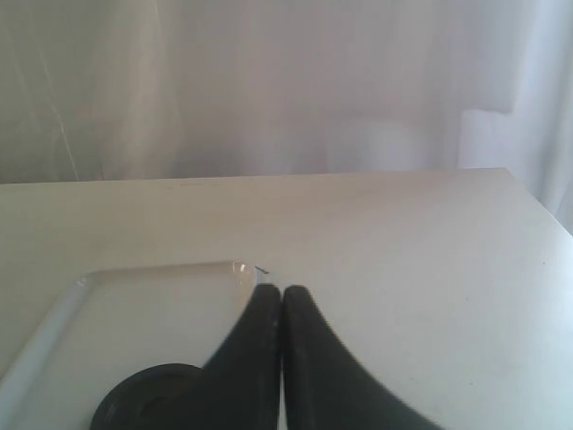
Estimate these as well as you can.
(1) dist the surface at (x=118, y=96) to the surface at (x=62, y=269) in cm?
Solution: I'd say 32.0cm.
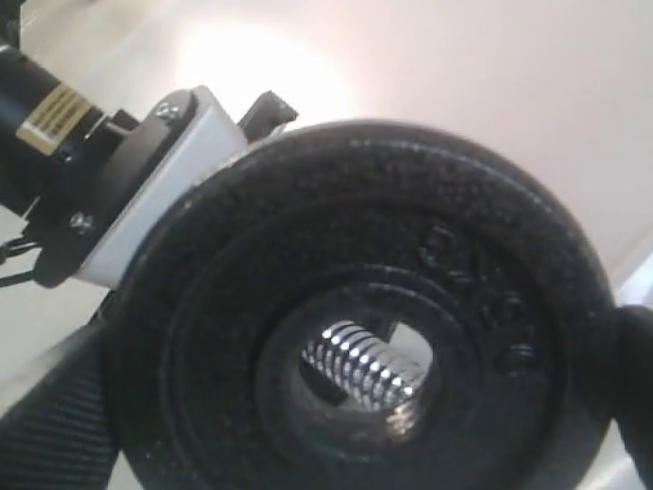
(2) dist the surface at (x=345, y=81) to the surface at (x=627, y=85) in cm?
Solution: I'd say 20.8cm.
